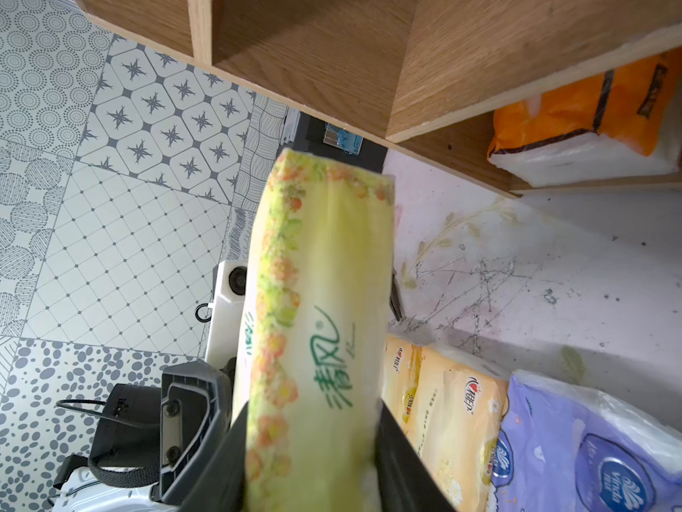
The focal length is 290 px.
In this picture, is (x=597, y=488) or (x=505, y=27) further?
(x=597, y=488)

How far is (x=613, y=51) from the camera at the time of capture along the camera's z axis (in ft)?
0.375

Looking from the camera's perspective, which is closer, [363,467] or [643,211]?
[363,467]

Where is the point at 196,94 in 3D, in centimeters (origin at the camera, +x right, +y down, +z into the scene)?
(-36.7, -37.9, 68.0)

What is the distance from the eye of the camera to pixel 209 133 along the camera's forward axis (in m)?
0.691

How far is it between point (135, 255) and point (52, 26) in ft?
1.622

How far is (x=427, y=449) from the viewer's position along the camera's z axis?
0.972 ft

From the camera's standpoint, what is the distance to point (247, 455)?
0.069 meters

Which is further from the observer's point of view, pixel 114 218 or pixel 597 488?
pixel 114 218

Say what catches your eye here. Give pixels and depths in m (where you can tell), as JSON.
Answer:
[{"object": "yellow-green tissue pack", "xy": [317, 337]}, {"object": "pale orange tissue pack", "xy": [450, 399], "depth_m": 0.286}, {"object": "lavender tissue pack", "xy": [596, 452], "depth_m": 0.200}]

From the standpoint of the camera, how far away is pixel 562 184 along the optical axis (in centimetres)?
26.7

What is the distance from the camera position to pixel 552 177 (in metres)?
0.256

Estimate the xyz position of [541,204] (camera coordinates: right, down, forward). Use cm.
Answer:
(19.4, -4.8, 30.4)

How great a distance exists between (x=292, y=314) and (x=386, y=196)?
4.1cm

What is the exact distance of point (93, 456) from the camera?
197mm

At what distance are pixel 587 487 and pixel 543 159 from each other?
201 millimetres

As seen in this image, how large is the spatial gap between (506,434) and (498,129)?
9.03 inches

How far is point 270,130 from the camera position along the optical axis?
2.515 ft
